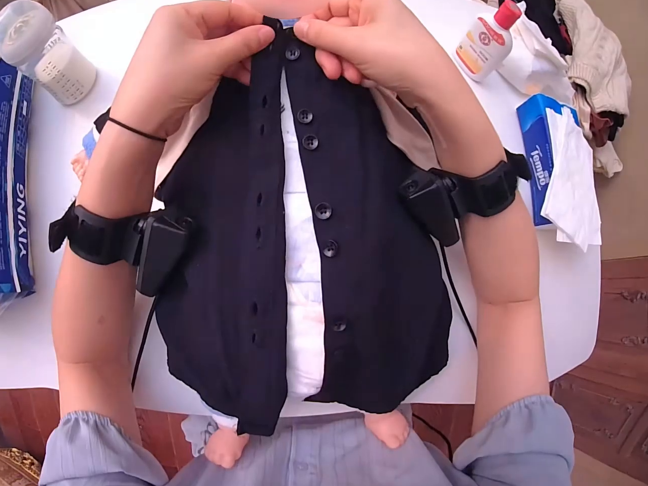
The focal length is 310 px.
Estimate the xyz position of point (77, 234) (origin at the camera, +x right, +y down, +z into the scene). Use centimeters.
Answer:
(-15.3, -0.3, 14.9)

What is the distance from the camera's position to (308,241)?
0.193 meters

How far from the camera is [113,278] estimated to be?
184mm

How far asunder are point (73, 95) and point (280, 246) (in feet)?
1.049

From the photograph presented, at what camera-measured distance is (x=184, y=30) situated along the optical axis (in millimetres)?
137

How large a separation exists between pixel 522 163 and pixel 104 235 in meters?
0.284

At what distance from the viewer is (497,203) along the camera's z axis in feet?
0.657

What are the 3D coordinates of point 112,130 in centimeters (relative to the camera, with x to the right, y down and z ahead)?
(-11.5, -6.2, 13.3)

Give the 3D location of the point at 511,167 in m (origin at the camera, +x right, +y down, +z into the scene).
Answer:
(0.135, -0.049, 0.185)

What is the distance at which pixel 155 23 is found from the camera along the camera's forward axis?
0.131 meters

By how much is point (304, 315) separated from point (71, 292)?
16.3cm

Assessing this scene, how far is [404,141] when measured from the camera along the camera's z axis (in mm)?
253

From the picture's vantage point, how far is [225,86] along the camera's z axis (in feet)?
0.673

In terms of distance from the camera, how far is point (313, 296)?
0.618 feet

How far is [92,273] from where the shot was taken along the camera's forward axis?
16.6cm
